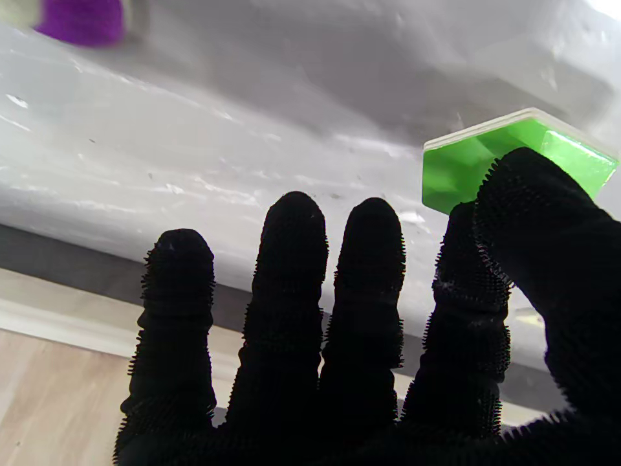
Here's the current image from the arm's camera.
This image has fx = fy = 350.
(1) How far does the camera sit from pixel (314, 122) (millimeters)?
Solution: about 112 millimeters
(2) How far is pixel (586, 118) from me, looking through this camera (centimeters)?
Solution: about 8.4 centimeters
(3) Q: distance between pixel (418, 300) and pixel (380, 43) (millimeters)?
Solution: about 292 millimeters
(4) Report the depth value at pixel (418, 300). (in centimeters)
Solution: about 33.6 centimeters
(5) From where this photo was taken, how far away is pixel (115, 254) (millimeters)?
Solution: about 449 millimeters
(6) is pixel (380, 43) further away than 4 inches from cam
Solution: no
